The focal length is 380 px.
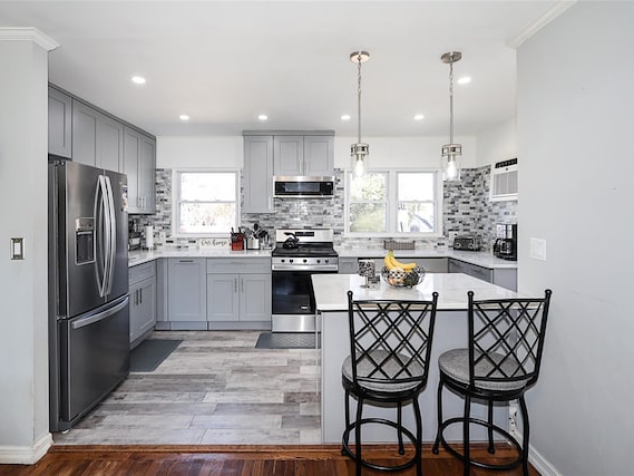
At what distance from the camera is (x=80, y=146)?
10.8 feet

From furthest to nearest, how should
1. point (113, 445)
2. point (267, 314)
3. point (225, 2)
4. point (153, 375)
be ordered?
1. point (267, 314)
2. point (153, 375)
3. point (113, 445)
4. point (225, 2)

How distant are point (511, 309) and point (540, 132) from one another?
1.00 m

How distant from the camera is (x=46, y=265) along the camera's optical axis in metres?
2.21

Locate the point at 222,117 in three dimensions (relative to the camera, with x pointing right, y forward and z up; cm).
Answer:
(-102, 404, 129)

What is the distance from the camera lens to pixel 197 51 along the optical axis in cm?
243

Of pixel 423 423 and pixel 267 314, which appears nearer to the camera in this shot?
pixel 423 423

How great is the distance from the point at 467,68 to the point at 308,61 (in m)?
1.16

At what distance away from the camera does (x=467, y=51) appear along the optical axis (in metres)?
2.49

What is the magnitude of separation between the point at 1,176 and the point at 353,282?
7.23ft

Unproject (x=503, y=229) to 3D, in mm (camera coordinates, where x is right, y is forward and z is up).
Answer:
(2012, 4191, 96)

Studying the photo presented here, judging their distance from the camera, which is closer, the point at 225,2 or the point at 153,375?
the point at 225,2

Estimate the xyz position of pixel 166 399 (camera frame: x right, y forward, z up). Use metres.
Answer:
(-1.11, 2.77, -1.19)

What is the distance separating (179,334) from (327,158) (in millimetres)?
2722

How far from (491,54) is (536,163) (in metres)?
0.88

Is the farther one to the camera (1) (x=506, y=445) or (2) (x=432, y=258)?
(2) (x=432, y=258)

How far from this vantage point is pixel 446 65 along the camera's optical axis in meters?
2.72

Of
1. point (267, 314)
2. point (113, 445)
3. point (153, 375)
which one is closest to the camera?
point (113, 445)

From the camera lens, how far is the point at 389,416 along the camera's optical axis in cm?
223

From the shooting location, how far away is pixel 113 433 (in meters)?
2.35

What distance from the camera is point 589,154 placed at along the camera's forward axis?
5.82 ft

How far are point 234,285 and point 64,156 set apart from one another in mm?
2141

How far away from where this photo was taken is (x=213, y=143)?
495 centimetres
